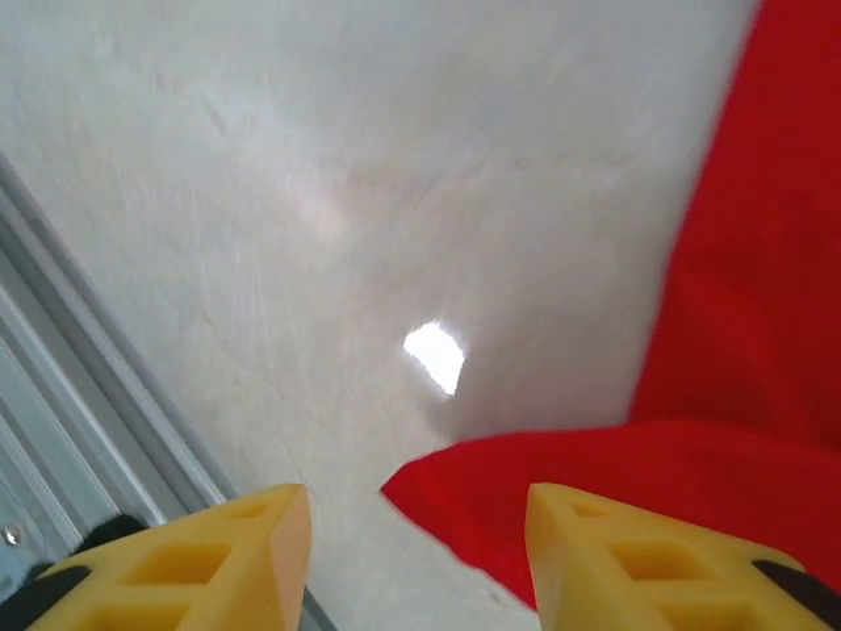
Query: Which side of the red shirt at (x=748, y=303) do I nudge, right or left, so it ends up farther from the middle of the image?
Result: left
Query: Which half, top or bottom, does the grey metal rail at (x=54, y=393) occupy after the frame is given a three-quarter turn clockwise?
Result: bottom
